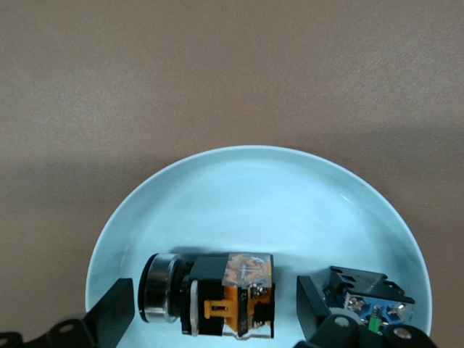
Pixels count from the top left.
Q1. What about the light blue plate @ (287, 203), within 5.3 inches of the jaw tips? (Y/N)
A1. Y

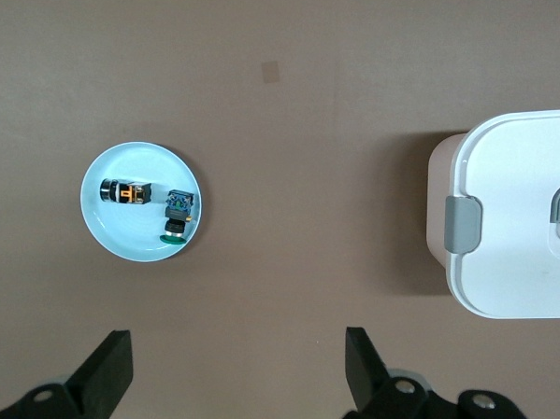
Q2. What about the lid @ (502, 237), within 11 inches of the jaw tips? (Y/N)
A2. N

